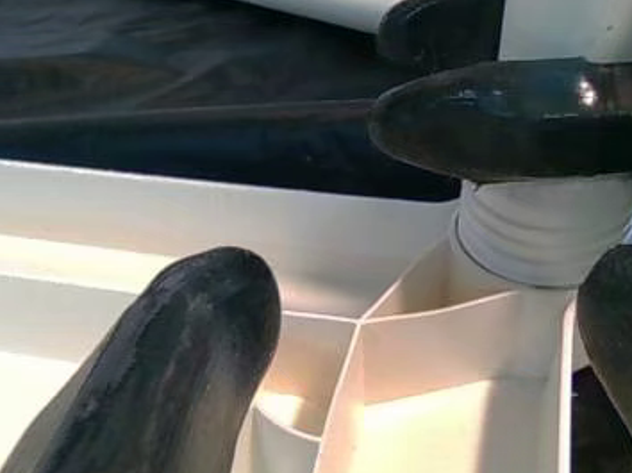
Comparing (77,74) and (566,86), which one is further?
(77,74)

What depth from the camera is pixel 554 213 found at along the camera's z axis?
0.606ft

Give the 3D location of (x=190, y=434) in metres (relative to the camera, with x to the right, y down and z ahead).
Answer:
(-0.012, 0.018, 0.068)

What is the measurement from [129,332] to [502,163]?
0.358 ft

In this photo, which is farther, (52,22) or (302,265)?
(52,22)

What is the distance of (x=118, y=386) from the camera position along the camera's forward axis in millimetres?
66

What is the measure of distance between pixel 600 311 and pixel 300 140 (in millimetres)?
207

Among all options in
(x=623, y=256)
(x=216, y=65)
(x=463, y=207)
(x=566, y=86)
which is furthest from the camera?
(x=216, y=65)

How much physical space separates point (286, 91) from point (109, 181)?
0.145 meters

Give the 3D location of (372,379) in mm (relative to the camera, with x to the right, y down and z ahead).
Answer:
(16, 40, 201)

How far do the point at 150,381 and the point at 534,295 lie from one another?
0.487 feet

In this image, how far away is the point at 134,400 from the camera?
0.065 metres

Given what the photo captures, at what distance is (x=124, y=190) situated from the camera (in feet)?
0.857

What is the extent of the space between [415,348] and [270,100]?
0.692ft

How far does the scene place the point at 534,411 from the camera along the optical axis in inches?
7.69

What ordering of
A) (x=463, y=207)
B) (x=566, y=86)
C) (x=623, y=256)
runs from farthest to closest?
(x=463, y=207)
(x=566, y=86)
(x=623, y=256)

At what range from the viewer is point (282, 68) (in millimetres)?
401

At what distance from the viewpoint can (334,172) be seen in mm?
288

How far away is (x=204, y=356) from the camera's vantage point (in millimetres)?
75

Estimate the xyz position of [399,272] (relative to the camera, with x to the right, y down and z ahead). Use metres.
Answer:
(0.029, 0.012, 0.246)

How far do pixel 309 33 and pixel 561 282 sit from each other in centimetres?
28.0

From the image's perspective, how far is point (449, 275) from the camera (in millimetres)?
223

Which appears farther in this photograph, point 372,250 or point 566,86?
point 372,250
